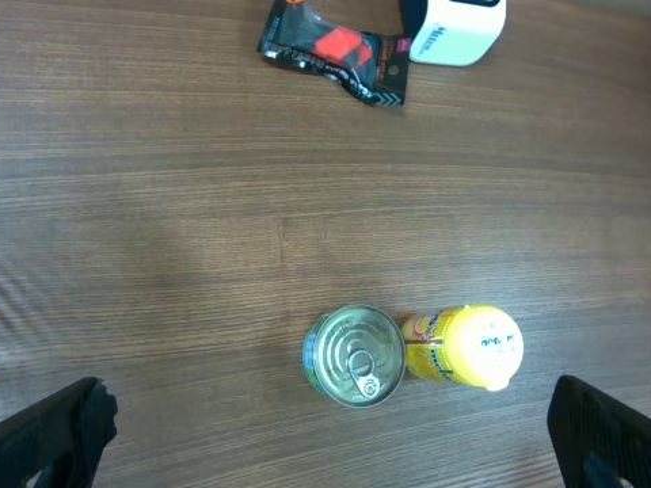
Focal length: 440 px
1. I'd like to know the width of the can seen at <354, 343>. Round it. Write numbers in words.
Three inches.
2. Depth estimate for the can seen at <354, 343>, please. Round it. Write numbers in words.
Thirteen inches.
